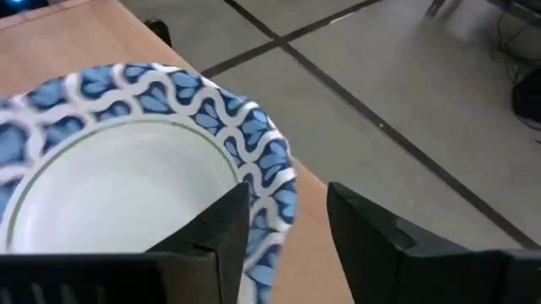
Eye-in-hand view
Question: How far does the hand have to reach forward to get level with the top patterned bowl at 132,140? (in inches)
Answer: 2.9

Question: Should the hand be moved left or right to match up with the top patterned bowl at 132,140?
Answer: left

